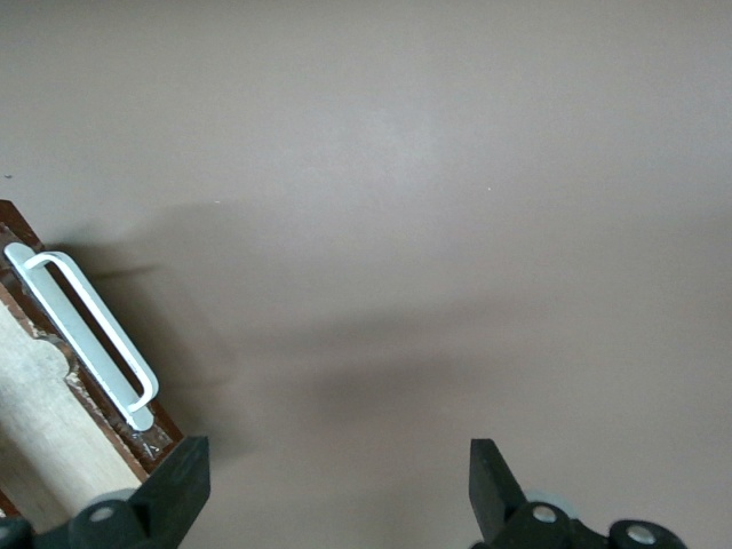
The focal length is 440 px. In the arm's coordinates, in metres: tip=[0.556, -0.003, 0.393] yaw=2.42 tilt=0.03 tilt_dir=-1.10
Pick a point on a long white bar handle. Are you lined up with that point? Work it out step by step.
Long white bar handle: pixel (29, 263)
Where the gripper would land: (365, 272)
Gap right in the image ≈ -0.290 m
Gap up in the image ≈ 0.037 m
Image right, in the arm's axes = (cos(yaw), sin(yaw)) = (cos(2.42), sin(2.42)) = (-0.751, 0.661)
Image up, in the arm's axes = (-sin(yaw), cos(yaw)) = (-0.661, -0.751)
Move = gap right × image right + gap up × image up = -0.290 × (-0.751, 0.661) + 0.037 × (-0.661, -0.751) = (0.193, -0.219) m
Target = tip + move = (0.556, -0.003) + (0.193, -0.219) = (0.749, -0.222) m
Length of the move = √(0.193² + (-0.219)²) = 0.292 m
Lined up (within 0.02 m)? 0.292 ≥ 0.02, so no
